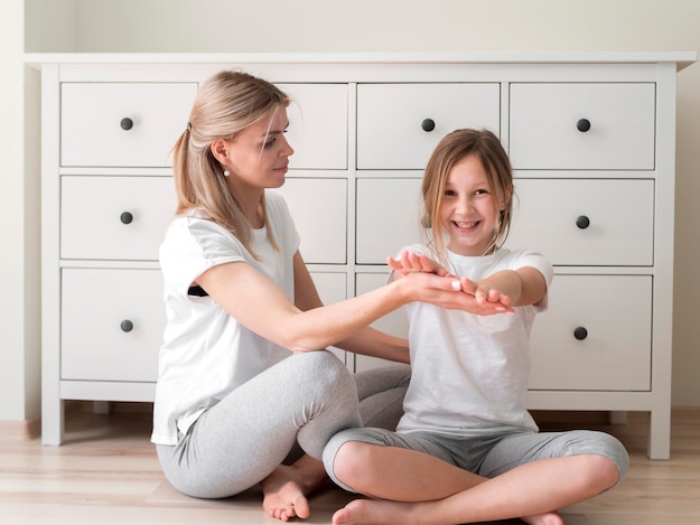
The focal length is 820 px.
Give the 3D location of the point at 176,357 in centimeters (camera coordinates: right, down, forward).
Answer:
(-32, 17, 150)

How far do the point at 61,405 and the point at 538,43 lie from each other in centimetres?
153

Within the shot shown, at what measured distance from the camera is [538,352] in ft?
6.00

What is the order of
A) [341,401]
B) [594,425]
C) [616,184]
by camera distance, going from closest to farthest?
[341,401] → [616,184] → [594,425]

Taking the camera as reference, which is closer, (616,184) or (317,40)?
(616,184)

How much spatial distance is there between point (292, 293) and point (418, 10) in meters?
0.99

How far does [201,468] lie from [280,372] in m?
0.25

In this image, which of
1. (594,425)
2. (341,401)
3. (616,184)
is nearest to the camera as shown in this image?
(341,401)

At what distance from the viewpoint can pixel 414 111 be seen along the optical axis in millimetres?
1813

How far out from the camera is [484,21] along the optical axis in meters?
2.23

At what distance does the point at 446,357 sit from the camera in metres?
1.46

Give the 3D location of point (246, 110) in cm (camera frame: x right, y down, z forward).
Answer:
(-19, -27, 148)

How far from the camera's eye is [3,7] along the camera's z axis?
1918 mm

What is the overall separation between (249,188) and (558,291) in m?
0.73

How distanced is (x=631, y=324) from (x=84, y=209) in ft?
4.08

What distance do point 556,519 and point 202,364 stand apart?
2.17 feet

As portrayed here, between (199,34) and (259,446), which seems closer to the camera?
(259,446)

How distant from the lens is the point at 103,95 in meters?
1.84

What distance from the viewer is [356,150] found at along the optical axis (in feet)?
5.98

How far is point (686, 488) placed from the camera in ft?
5.25

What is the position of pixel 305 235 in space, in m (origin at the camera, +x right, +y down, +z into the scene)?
(-0.10, -0.06, 1.84)

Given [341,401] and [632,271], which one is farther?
[632,271]

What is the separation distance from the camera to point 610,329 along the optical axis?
1812 millimetres
